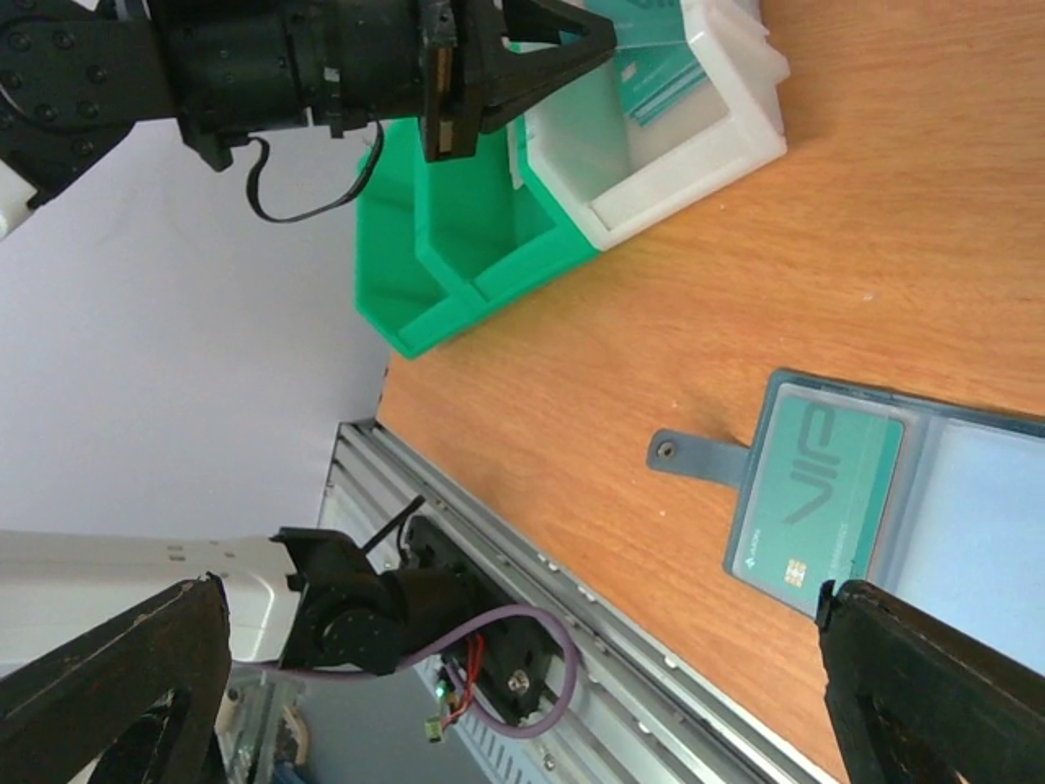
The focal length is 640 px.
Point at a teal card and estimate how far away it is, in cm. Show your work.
Position in the image: (825, 469)
Edges: (789, 603), (842, 407)
Apparent size = √((842 - 789)² + (603 - 407)²) = 203 px
Real size ≈ 8.9 cm
Depth = focal length × real size / apparent size = 640 × 8.9 / 203 = 28.1 cm
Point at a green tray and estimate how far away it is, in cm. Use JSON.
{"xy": [454, 240], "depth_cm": 45.8}
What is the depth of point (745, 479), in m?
0.312
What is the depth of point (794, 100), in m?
0.320
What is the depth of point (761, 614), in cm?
30.4
